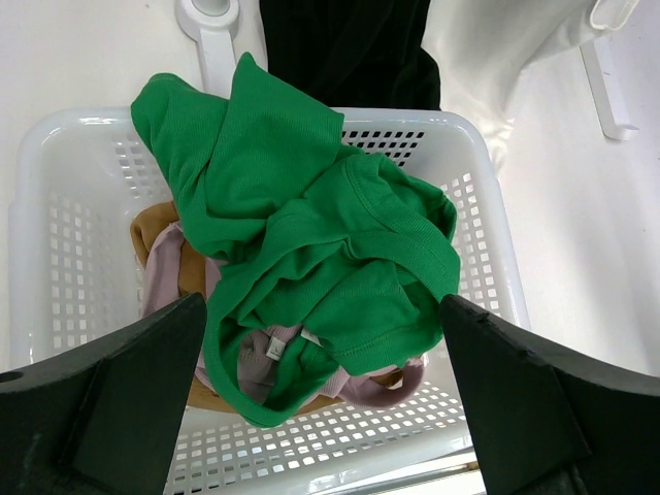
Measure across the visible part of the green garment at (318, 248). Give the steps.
Actual size ≈ 21.5 cm
Opposite edges: (267, 74), (356, 374)
Apparent size = √((356 - 267)² + (374 - 74)²) = 313 px
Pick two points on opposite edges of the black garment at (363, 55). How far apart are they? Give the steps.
Actual size ≈ 16.3 cm
Opposite edges: (268, 55), (428, 55)
Apparent size = 428 - 268 = 160 px
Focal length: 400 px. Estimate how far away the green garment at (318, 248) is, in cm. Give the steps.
Depth = focal length × actual size / apparent size = 400 × 21.5 / 313 = 27.5 cm
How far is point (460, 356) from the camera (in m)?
0.129
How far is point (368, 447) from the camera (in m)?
0.283
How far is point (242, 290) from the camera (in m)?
0.254
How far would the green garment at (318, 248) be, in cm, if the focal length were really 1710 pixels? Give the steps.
Depth = focal length × actual size / apparent size = 1710 × 21.5 / 313 = 117.5 cm
